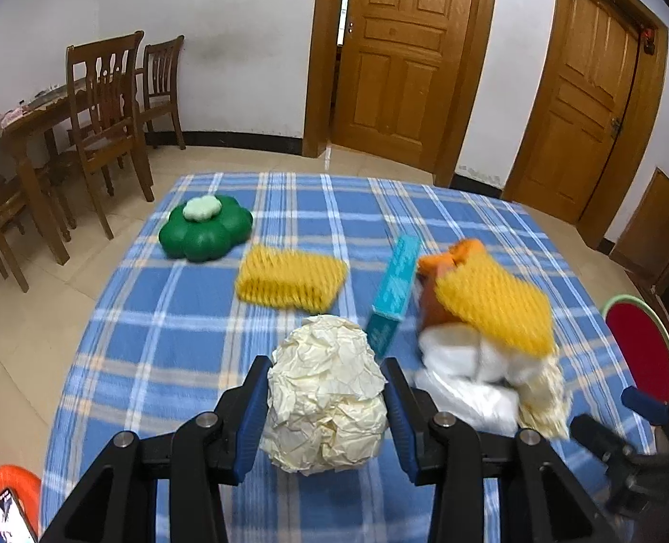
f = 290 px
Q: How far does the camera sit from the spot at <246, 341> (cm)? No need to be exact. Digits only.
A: 20
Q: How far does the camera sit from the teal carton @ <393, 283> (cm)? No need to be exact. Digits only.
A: 19
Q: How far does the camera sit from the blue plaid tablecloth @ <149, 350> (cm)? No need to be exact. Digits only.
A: 18
